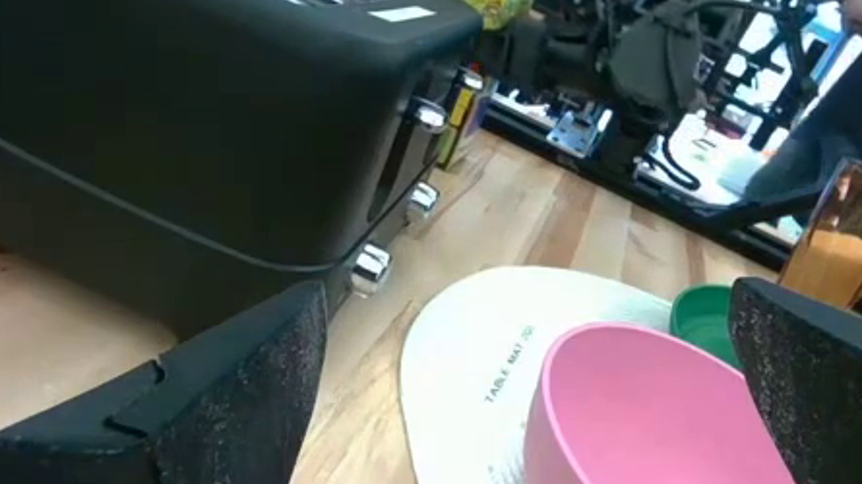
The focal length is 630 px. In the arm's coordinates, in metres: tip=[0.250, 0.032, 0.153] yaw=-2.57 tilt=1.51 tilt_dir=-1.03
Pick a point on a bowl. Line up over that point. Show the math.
Bowl: at (653, 465)
Going straight down, the gripper lands: below the image
Offset right in the image ~ 0.150 m
Offset up in the image ~ 0.145 m
Image right, in the arm's axes = (cos(yaw), sin(yaw)) = (cos(-2.57), sin(-2.57)) = (-0.841, -0.541)
Image up, in the arm's axes = (-sin(yaw), cos(yaw)) = (0.541, -0.841)
Move = offset right * image right + offset up * image up = 0.150 * (-0.841, -0.541) + 0.145 * (0.541, -0.841) = (-0.048, -0.203) m
Target = tip + move = (0.250, 0.032) + (-0.048, -0.203) = (0.202, -0.171) m
Distance to move = sqrt((-0.048)**2 + (-0.203)**2) = 0.209 m
Lined up to begin with (within 0.02 m)? 0.209 >= 0.02, so no
